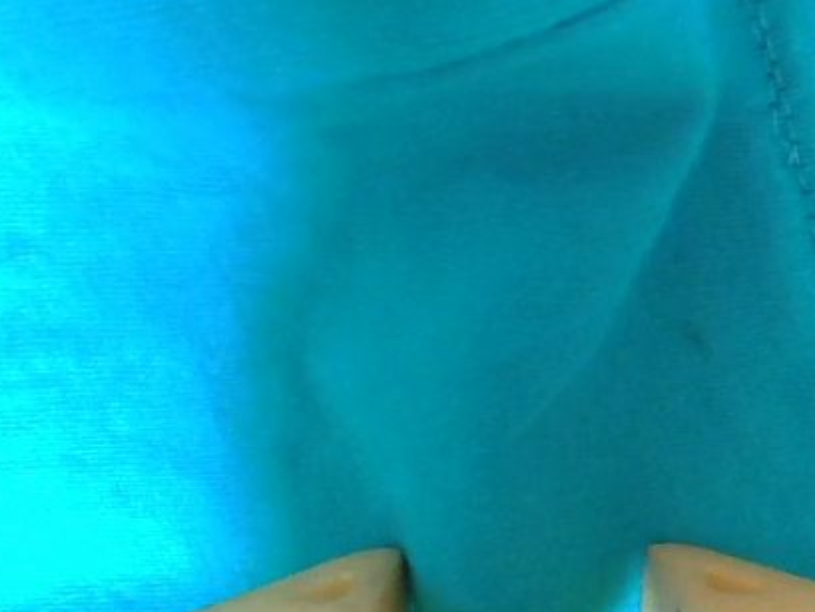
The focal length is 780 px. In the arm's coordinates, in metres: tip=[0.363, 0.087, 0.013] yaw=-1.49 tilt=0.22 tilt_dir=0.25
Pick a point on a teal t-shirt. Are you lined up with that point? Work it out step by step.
Teal t-shirt: at (519, 196)
Where the gripper would land: (527, 581)
Gap right in the picture ≈ -0.001 m
Gap up in the picture ≈ 0.046 m
Picture right, in the arm's axes = (cos(yaw), sin(yaw)) = (cos(-1.49), sin(-1.49)) = (0.081, -0.997)
Picture up, in the arm's axes = (-sin(yaw), cos(yaw)) = (0.997, 0.081)
Move = gap right * picture right + gap up * picture up = -0.001 * (0.081, -0.997) + 0.046 * (0.997, 0.081) = (0.046, 0.005) m
New position = tip + move = (0.363, 0.087) + (0.046, 0.005) = (0.409, 0.092) m
Length of the move = sqrt(0.046^2 + 0.005^2) = 0.046 m
Lined up (within 0.02 m)? 0.046 >= 0.02, so no
